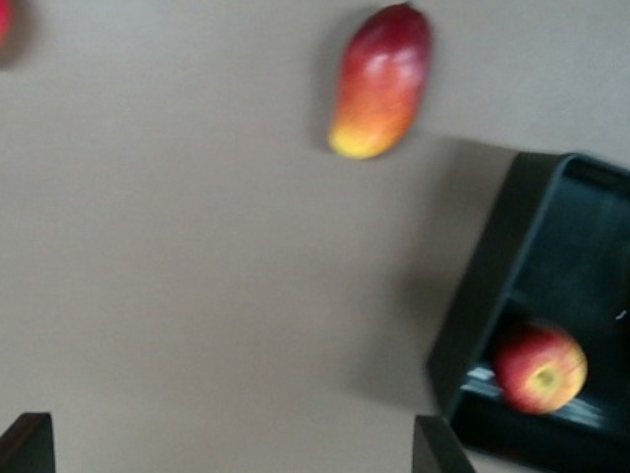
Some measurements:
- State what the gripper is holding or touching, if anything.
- nothing, it looks empty
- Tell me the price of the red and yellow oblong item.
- The photo can't show what it cost, so I can't tell.
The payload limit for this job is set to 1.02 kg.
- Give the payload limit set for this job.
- The payload limit is 1.02 kg.
- Looking at this photo, what's the depth of the box at [504, 279], in inches?
- 18.3 in
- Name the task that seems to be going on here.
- sorting fruit into a container
- i need the depth for the spot at [541, 369]
Use inches.
- 20.0 in
